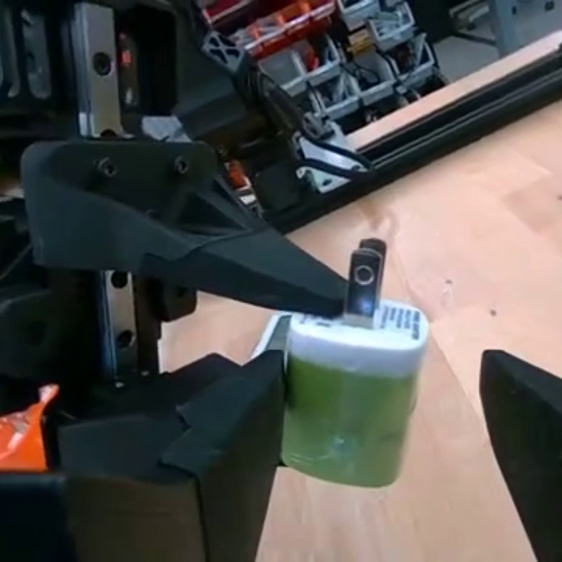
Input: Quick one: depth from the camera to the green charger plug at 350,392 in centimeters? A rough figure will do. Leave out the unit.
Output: 11
